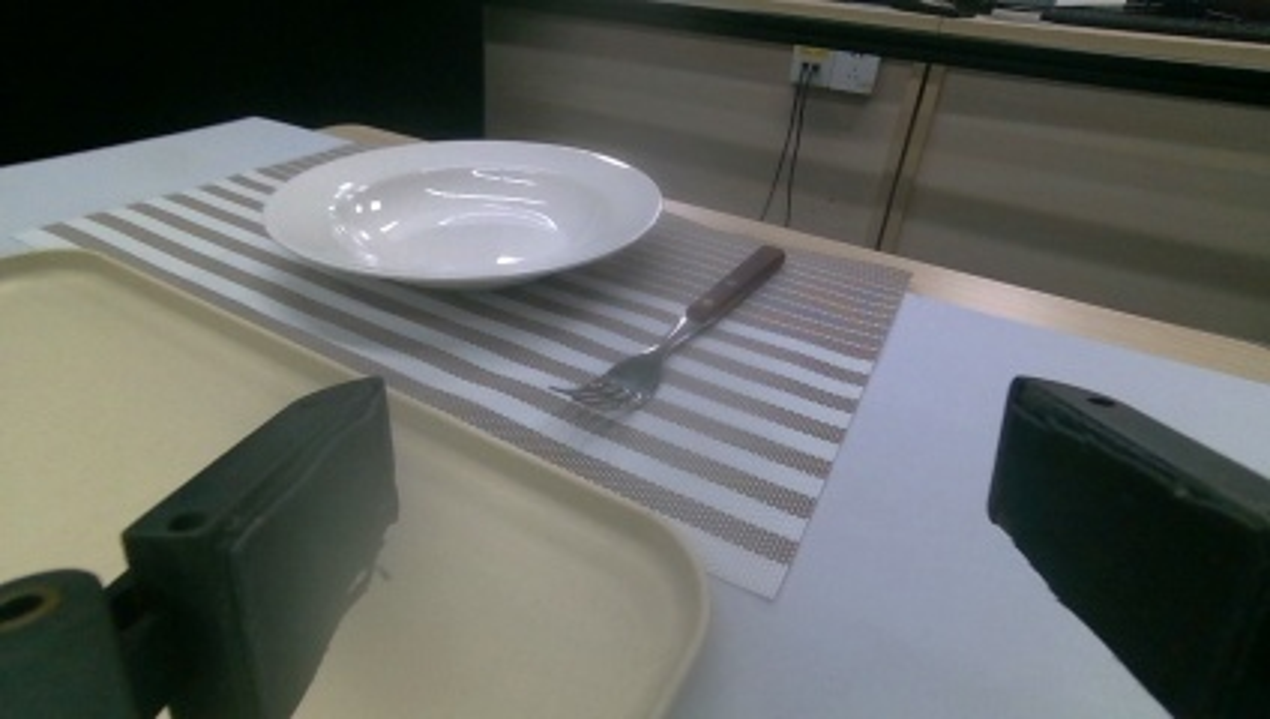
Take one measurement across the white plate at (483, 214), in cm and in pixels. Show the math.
Actual span ≈ 19.9 cm
Edges: (265, 214), (657, 214)
Span in the image = 657 - 265 = 392 px
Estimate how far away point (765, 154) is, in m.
1.44
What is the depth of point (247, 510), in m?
0.06
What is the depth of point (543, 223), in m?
0.40
